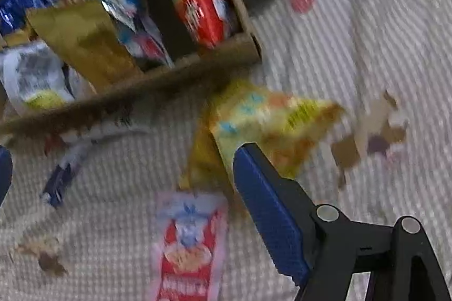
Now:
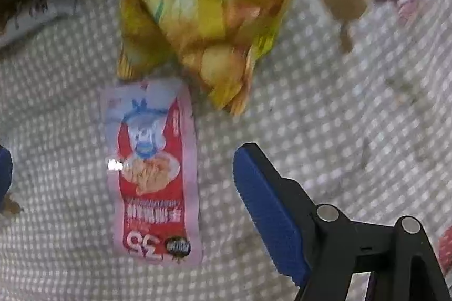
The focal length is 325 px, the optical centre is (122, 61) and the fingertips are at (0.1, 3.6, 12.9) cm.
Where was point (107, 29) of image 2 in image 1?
[175, 150]
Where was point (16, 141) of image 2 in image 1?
[75, 217]
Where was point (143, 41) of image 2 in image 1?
[205, 167]
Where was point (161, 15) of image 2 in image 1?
[225, 156]
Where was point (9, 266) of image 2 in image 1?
out of view
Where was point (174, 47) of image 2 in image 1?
[229, 177]
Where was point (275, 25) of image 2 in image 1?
[296, 169]
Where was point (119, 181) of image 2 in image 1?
[162, 261]
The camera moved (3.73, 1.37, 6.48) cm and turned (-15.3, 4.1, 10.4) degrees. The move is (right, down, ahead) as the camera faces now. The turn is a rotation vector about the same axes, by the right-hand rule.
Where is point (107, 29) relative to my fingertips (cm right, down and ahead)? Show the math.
In image 1: (175, 150)
Lens distortion: small
Corrected for the turn = (175, 150) rotated by (15.3, -4.1, -10.4) degrees = (157, 53)
Parallax in x = 157 - 107 = 50 px
Pixels from centre = 157 - 122 = 35 px
Depth = (focal length * move right - pixels from centre * move ahead) / parallax = (325 * 3.73 - 35 * 6.48) / 50 = (1212.25 - 226.8) / 50 = 985.45 / 50 = 19.7 cm
Right of the camera = (x - centre x) * depth / focal length = (107 - 122) * 19.7 / 325 = -0.9 cm
Down from the camera = (y - centre y) * depth / focal length = (29 - 61) * 19.7 / 325 = -1.9 cm
From the fingertips = (right, down, depth) - fingertips = (-0.9, -1.9, 19.7) - (0.1, 3.6, 12.9) = (-1.0, -5.5, 6.8) cm
Between the fingers? no
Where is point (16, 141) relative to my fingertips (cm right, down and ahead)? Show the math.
In image 1: (75, 217)
Lens distortion: too large to triangulate
Estimated depth ~ 23.0 cm
Right of the camera ~ -7.9 cm
Down from the camera ~ 6.0 cm
From the fingertips = (right, down, depth) - fingertips = (-7.9, 6.0, 23.0) - (0.1, 3.6, 12.9) = (-8.0, 2.4, 10.1) cm
Between the fingers? no
